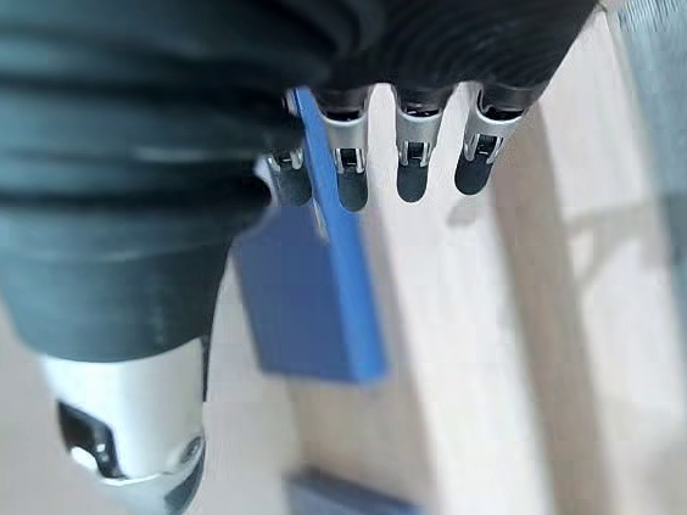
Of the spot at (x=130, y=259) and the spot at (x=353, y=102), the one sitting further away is the spot at (x=353, y=102).
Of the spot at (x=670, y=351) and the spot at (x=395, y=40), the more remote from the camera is the spot at (x=670, y=351).
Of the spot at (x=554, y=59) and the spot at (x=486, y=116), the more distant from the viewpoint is the spot at (x=486, y=116).
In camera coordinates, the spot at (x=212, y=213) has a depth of 4.9 cm.
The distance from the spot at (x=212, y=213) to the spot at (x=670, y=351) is 66.6 cm.
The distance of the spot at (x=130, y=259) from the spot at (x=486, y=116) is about 11.9 cm.
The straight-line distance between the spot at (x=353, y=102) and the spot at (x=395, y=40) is 4.6 cm.
